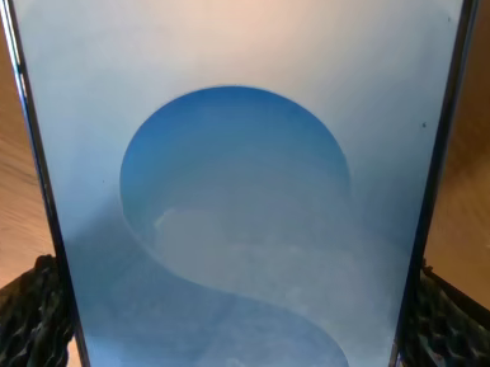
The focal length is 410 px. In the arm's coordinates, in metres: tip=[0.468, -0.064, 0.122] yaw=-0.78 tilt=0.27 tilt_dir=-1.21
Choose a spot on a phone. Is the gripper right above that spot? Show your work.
Phone: pixel (238, 43)
Spot straight below the gripper: (241, 285)
Gap right in the image: about 0.000 m
Gap up in the image: about 0.057 m
Image right, in the arm's axes = (cos(yaw), sin(yaw)) = (cos(-0.78), sin(-0.78)) = (0.711, -0.703)
Image up, in the arm's axes = (-sin(yaw), cos(yaw)) = (0.703, 0.711)
Move = gap right * image right + gap up * image up = 0.000 * (0.711, -0.703) + 0.057 * (0.703, 0.711) = (0.040, 0.041) m
Goal = tip + move = (0.468, -0.064) + (0.040, 0.041) = (0.508, -0.023) m
Distance to move = sqrt(0.040^2 + 0.041^2) = 0.057 m
Lined up (within 0.02 m)? 0.057 >= 0.02, so no
